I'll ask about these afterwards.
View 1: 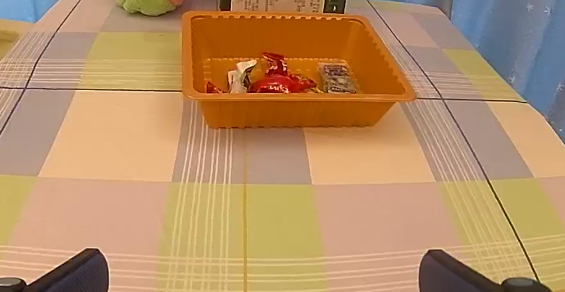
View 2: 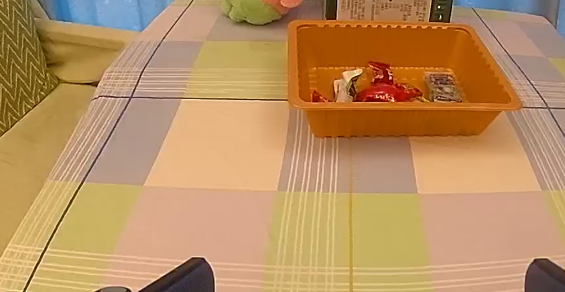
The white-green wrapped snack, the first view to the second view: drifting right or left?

right

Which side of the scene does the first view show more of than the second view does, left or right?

right

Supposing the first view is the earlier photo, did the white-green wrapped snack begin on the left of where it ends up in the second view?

yes

